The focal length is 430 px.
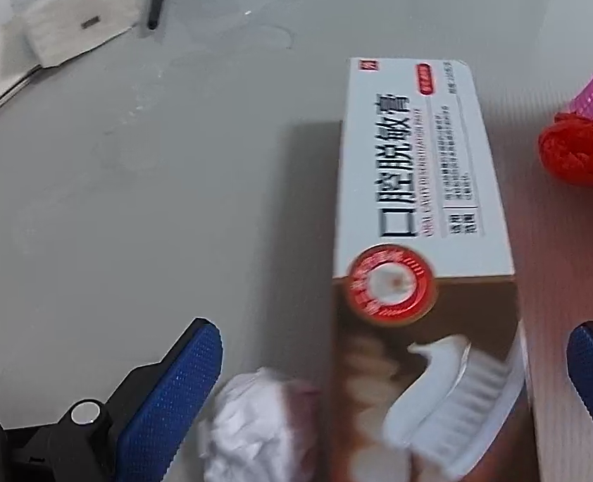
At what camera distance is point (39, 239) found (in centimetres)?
19.5

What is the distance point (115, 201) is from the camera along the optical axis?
0.655 feet

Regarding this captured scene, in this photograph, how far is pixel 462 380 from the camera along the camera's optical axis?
3.96 inches

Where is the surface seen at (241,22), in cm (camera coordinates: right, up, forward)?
(-4.4, 14.7, 27.0)

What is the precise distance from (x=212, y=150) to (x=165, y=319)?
86 millimetres

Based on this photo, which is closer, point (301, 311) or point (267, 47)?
point (301, 311)

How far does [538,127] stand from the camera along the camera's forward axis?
18.7 cm

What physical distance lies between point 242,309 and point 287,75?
0.137 metres

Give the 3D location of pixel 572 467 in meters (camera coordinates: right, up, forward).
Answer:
(0.087, -0.081, 0.110)

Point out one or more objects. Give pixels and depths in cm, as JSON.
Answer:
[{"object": "crumpled white paper ball", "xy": [255, 443], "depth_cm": 11.4}]

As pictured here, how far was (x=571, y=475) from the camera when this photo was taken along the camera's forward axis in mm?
109

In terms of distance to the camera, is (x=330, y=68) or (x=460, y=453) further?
(x=330, y=68)

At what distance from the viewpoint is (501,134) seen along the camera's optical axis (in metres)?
0.188

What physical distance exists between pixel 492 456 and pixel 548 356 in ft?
0.200

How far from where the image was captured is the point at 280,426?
118 mm

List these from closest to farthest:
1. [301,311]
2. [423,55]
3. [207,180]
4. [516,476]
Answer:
[516,476], [301,311], [207,180], [423,55]

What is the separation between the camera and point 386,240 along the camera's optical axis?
125 millimetres
